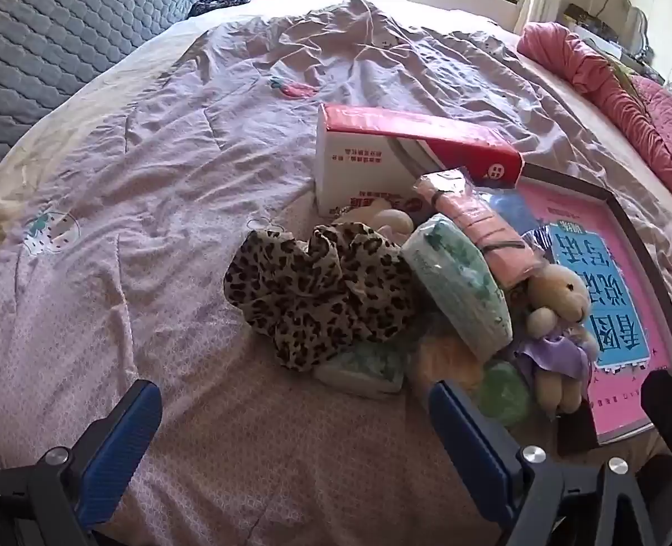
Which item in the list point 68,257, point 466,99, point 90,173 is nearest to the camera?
point 68,257

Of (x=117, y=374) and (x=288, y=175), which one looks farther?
(x=288, y=175)

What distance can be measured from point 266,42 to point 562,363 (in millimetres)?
673

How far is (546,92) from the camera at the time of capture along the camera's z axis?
57.4 cm

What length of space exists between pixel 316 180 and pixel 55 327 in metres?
0.25

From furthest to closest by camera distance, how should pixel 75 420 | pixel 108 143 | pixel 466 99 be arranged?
pixel 466 99
pixel 108 143
pixel 75 420

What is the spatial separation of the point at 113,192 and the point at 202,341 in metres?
0.20

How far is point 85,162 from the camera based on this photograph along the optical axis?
0.30 m

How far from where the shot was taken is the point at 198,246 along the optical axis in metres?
0.25

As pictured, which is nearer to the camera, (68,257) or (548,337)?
(548,337)

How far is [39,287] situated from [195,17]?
1044 mm

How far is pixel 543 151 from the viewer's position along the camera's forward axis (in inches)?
15.71

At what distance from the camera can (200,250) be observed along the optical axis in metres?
0.25

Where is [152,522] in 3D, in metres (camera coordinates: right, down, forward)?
(-0.103, 0.146, 0.139)

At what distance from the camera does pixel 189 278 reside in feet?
0.77

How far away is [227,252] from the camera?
0.822 feet

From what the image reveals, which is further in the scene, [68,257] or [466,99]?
[466,99]

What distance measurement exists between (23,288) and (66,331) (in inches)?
2.77

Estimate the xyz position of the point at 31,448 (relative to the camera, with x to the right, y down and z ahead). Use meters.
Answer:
(-0.196, 0.114, 0.134)

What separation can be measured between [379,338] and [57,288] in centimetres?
24.8

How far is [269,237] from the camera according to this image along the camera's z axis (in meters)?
0.18

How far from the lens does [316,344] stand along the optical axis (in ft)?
0.62

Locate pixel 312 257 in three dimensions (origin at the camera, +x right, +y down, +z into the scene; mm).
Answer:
(-13, -8, 183)
